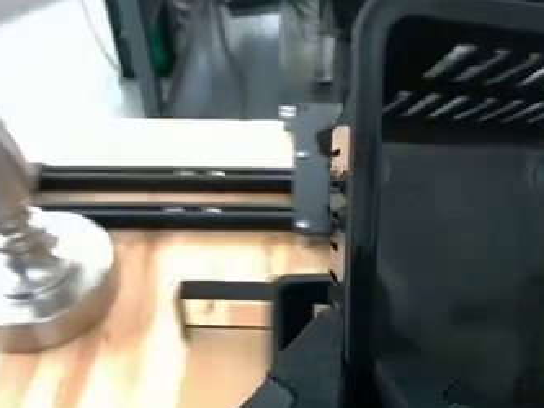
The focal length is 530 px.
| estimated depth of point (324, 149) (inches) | 21.7 |
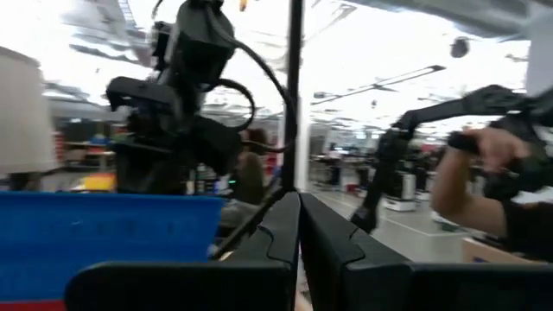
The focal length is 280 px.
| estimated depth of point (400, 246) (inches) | 145.8 |
